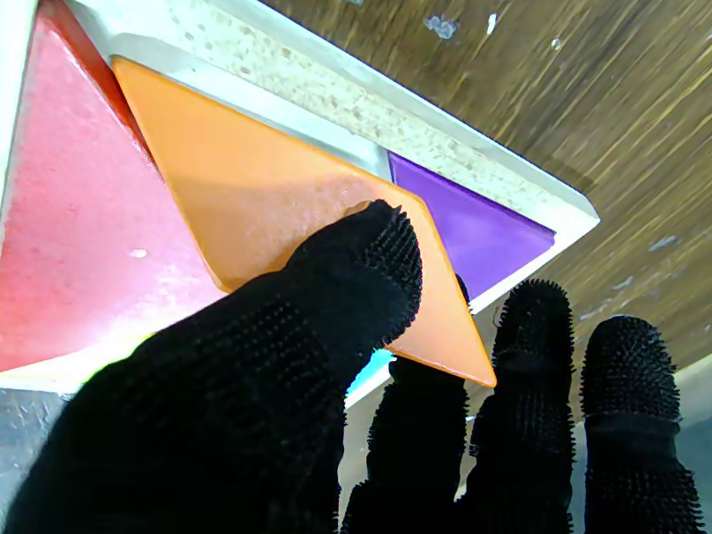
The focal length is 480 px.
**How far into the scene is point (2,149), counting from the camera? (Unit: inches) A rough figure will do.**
~4 inches.

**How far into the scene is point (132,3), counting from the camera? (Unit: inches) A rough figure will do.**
~3 inches.

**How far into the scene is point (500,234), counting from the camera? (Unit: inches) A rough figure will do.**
~6 inches.

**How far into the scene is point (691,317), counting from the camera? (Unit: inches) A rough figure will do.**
~10 inches.

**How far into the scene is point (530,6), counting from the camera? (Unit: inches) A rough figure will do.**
~4 inches.

